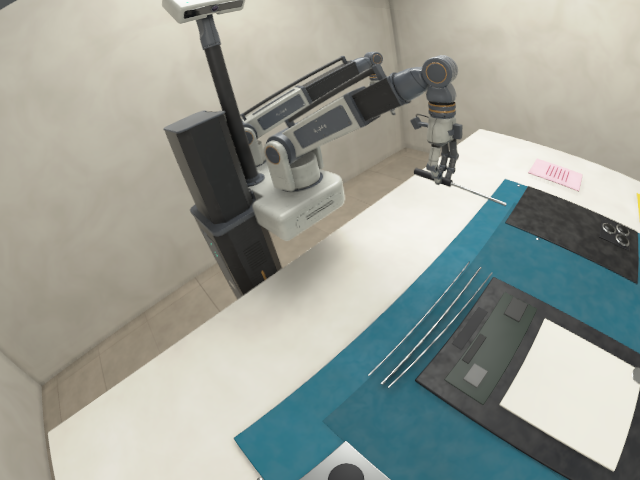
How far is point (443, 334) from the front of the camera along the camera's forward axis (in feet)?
2.21

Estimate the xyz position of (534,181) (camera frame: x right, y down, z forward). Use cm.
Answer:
(100.4, -27.4, 113.1)

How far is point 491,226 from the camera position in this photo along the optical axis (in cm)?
94.4

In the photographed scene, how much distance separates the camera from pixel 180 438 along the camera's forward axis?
0.57 meters

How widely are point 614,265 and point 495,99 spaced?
2149mm

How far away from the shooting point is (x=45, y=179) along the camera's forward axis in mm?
1214

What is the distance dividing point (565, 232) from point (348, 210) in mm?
1827

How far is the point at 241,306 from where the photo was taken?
89.9 cm

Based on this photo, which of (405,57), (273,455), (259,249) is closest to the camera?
(273,455)

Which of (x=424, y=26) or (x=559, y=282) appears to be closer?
(x=559, y=282)

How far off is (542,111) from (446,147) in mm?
2227

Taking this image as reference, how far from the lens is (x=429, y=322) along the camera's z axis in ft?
2.33

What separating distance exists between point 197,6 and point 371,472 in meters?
1.17

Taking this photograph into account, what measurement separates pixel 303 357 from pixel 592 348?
760mm

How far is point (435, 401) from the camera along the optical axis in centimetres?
54.7

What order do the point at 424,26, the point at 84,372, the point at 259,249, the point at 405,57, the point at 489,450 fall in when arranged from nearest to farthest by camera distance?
the point at 489,450 < the point at 259,249 < the point at 84,372 < the point at 424,26 < the point at 405,57

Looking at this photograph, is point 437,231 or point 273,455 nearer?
point 273,455

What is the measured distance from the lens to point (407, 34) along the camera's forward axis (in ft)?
8.02

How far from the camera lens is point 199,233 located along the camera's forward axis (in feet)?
6.88

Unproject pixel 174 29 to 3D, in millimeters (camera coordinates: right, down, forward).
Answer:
(-907, -1313, 1385)

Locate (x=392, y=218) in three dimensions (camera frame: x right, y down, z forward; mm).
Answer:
(275, -81, 1109)

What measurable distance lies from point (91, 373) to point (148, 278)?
86.5cm

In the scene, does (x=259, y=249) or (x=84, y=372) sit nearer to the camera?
(x=259, y=249)
